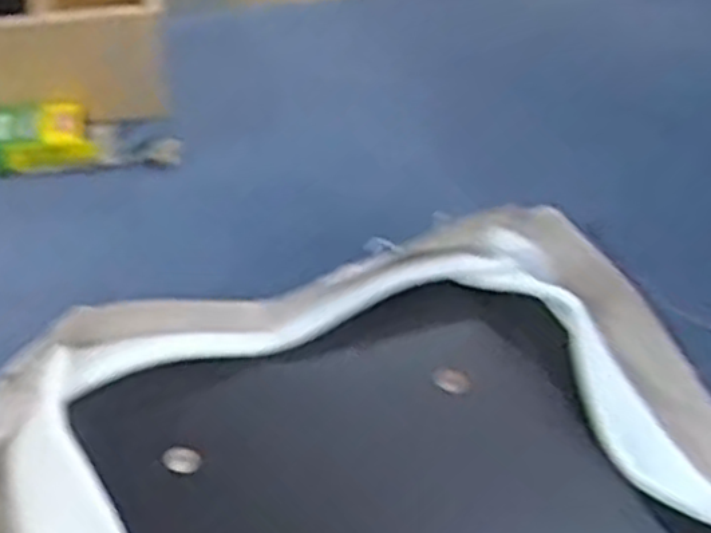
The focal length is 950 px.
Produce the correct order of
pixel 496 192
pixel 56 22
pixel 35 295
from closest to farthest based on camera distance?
pixel 35 295, pixel 56 22, pixel 496 192

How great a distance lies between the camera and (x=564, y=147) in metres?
1.421

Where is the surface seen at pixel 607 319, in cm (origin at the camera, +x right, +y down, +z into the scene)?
(20.1, 4.6, 83.8)

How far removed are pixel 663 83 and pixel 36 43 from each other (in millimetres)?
767

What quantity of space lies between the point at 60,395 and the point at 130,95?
0.466 m

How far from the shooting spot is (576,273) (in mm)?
830

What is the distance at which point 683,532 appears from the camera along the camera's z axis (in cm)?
67.1

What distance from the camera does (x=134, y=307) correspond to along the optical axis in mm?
724

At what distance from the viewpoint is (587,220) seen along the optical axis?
1.526 metres

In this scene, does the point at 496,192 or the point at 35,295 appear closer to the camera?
the point at 35,295

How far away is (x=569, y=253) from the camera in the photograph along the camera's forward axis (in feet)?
2.723

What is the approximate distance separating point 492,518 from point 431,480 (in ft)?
0.177

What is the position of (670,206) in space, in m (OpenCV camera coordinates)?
(0.426, -0.078, 1.448)

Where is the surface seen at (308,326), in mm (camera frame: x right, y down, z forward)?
(-40, 48, 760)

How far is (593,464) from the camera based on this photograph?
713 mm

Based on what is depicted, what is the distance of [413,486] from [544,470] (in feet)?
0.342

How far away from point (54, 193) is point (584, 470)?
58.1cm

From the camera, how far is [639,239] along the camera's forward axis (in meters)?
1.510

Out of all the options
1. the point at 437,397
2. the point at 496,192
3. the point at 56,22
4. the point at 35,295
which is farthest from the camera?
the point at 496,192

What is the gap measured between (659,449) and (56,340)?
0.449 metres

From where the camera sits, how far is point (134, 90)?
3.387 feet
